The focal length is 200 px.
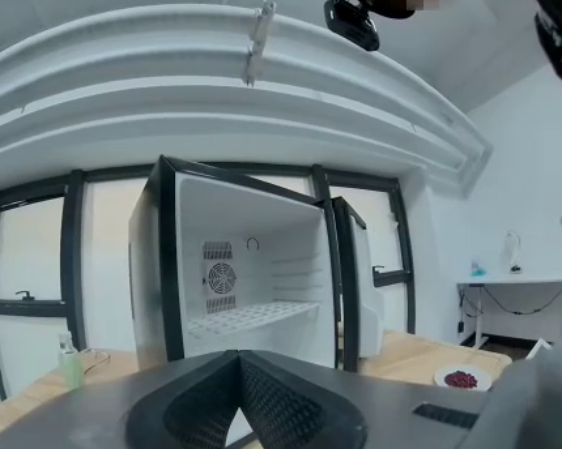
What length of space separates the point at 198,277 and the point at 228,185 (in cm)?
25.2

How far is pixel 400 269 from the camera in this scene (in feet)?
5.537

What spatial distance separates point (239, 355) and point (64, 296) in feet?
4.367

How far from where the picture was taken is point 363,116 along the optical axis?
4.255 ft

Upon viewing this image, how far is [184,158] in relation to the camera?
1.106m

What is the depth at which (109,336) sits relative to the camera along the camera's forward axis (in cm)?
73.5

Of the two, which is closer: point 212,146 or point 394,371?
point 394,371

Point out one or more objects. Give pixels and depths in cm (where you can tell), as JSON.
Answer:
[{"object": "small green bottle", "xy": [71, 364], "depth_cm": 24.3}, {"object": "fridge", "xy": [250, 276], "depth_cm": 54.3}, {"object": "white desk", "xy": [489, 281]}]

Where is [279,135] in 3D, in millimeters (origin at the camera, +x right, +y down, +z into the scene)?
(2, -511, 1118)

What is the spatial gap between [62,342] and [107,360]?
0.208m

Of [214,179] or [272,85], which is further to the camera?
[272,85]

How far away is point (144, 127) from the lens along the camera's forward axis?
0.843 meters

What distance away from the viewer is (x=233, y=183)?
30.4 centimetres

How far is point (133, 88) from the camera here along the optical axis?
0.740 metres

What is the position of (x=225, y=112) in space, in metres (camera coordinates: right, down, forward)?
(-0.283, -0.641, 1.036)

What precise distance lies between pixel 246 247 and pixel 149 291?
13.81 inches

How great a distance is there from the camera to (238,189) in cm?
31.3

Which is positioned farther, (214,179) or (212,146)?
(212,146)
